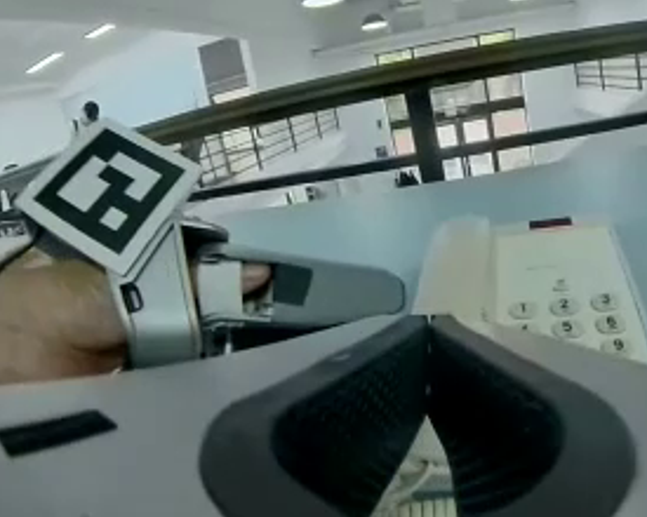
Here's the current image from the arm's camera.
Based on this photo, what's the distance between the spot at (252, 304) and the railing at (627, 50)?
roughly 89.6 cm
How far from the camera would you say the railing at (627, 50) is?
roughly 50.4 cm
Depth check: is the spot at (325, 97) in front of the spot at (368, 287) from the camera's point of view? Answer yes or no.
no
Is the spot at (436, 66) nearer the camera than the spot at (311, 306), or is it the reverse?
the spot at (311, 306)
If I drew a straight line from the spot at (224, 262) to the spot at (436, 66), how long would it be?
roughly 70.1 cm
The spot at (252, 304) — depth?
roughly 19.3 cm
